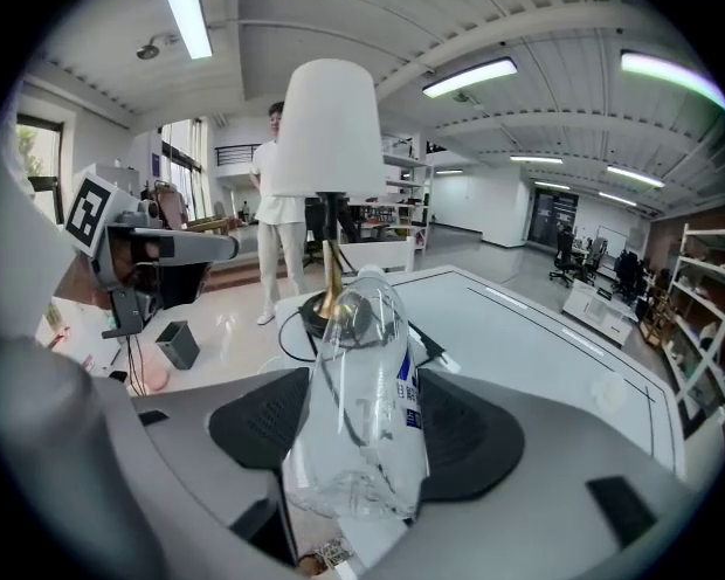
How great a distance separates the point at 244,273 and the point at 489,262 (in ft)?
15.301

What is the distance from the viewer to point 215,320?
4.889 feet

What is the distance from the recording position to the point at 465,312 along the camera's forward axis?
34.8 cm

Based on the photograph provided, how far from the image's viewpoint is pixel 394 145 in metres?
2.486

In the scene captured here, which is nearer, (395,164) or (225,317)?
(225,317)

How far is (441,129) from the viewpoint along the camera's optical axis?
286.9cm

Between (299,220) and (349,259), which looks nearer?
(349,259)

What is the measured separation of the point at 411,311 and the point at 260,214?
130.7 cm

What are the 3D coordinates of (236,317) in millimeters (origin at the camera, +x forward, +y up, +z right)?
(1573, -286, -1278)

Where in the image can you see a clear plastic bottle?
(367, 373)

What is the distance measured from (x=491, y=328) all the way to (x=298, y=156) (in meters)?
0.420

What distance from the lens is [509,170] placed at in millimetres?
3921

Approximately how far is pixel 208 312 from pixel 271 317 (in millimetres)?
848

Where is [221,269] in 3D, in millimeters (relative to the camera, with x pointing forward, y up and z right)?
(2292, 302, -2169)

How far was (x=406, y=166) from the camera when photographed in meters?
3.148

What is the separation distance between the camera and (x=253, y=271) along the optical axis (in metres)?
2.407

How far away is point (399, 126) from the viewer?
2.722 metres

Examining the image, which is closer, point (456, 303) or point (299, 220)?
point (456, 303)
